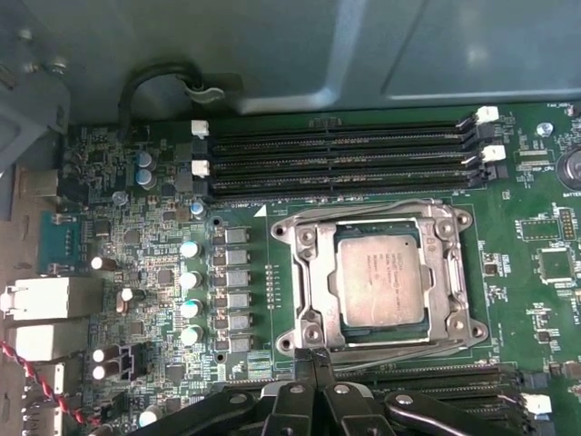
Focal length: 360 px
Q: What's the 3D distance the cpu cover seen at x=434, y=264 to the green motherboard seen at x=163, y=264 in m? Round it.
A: around 0.13 metres
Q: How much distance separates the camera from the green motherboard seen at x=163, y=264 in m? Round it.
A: around 0.18 metres
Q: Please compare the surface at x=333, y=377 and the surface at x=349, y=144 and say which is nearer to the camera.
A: the surface at x=333, y=377
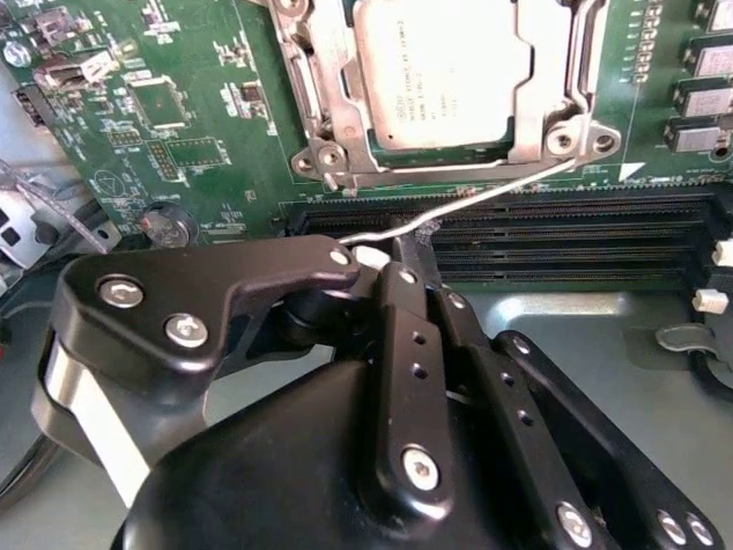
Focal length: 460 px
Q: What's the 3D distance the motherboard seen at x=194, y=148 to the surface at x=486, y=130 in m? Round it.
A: around 0.10 metres
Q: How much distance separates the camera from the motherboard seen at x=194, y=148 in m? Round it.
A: around 0.16 metres
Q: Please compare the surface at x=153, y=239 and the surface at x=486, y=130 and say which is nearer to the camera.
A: the surface at x=486, y=130
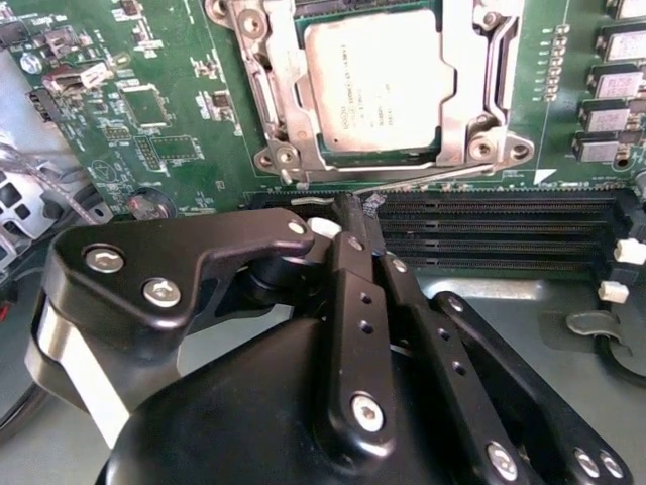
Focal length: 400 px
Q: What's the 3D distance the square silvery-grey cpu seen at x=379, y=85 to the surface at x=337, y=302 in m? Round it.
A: around 0.07 metres
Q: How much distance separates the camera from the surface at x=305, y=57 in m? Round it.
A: around 0.12 metres
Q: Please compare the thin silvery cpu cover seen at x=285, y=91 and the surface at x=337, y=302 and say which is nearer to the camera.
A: the surface at x=337, y=302
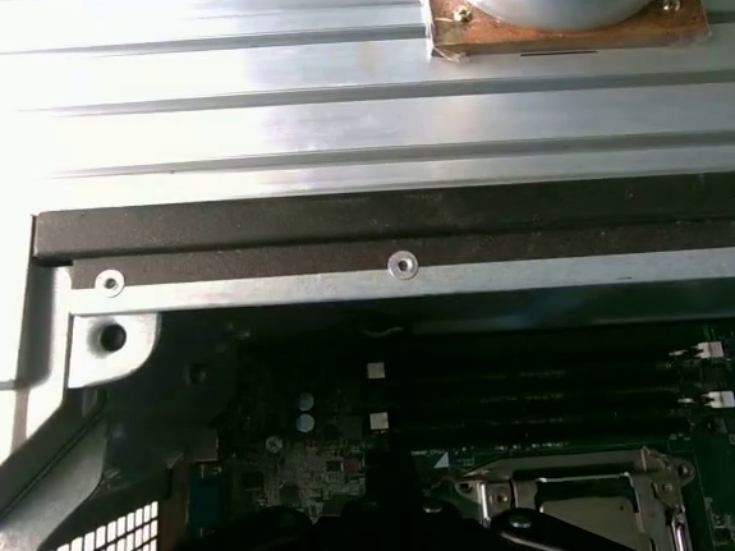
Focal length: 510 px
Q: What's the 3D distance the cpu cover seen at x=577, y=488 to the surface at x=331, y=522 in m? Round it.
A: around 0.15 metres
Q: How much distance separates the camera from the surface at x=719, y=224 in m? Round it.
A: around 0.09 metres
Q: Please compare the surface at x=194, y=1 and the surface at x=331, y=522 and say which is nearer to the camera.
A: the surface at x=331, y=522
